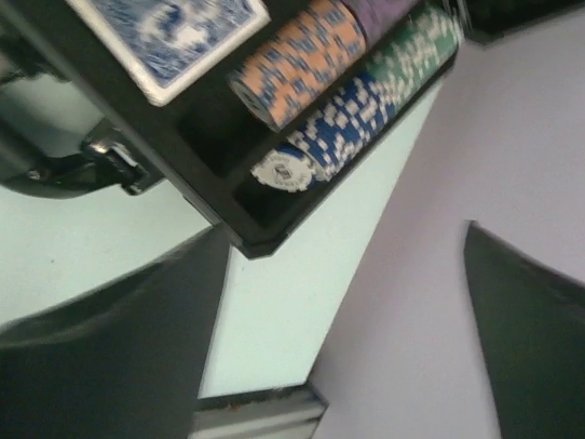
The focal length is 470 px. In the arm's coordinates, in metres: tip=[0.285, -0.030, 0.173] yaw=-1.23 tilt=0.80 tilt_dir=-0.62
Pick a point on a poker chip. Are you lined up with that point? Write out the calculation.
Poker chip: pixel (296, 65)
Spot straight below the gripper: (191, 132)
Gap right in the picture ~ 0.051 m
Gap up in the picture ~ 0.029 m
Picture right, in the arm's axes = (cos(yaw), sin(yaw)) = (cos(-1.23), sin(-1.23)) = (0.334, -0.942)
Picture up, in the arm's axes = (-sin(yaw), cos(yaw)) = (0.942, 0.334)
Move = gap right * picture right + gap up * picture up = 0.051 * (0.334, -0.942) + 0.029 * (0.942, 0.334) = (0.044, -0.038) m
Target = tip + move = (0.285, -0.030) + (0.044, -0.038) = (0.329, -0.068) m
Length of the move = sqrt(0.044**2 + (-0.038)**2) = 0.058 m
Lined up (within 0.02 m)? 0.058 >= 0.02, so no
